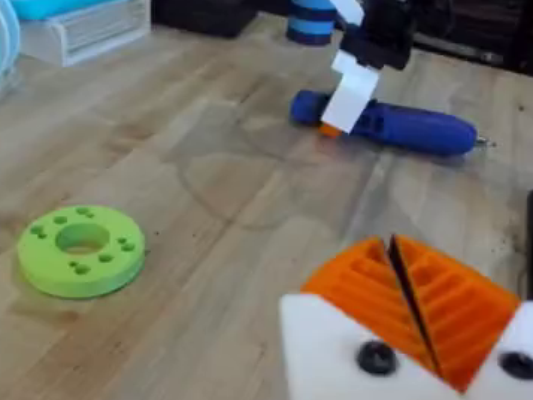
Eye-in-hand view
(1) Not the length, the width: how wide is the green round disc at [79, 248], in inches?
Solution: The green round disc at [79, 248]: about 3.4 in.
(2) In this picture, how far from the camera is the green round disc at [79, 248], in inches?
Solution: Maybe 16.1 in.
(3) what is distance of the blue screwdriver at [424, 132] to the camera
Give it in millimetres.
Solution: That's 599 mm.
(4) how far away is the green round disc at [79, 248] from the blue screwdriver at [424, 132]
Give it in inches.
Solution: Estimated: 15.3 in.
